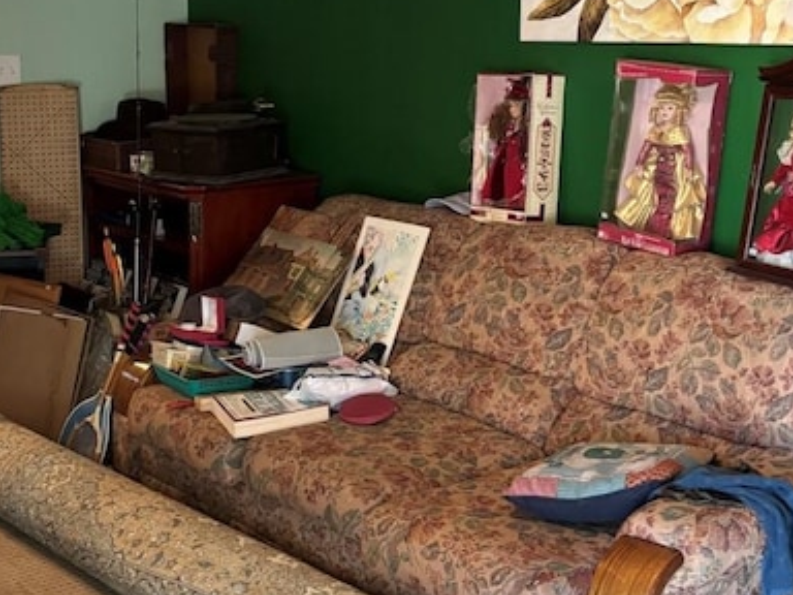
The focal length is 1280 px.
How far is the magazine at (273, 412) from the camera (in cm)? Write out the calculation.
Opposite edges: (214, 418), (329, 406)
Actual span ≈ 32.1 cm
Apparent span = √((329 - 214)² + (418 - 406)²) = 116 px
Distance = focal length · actual span / apparent span = 1280 · 32.1 / 116 = 354.2 cm
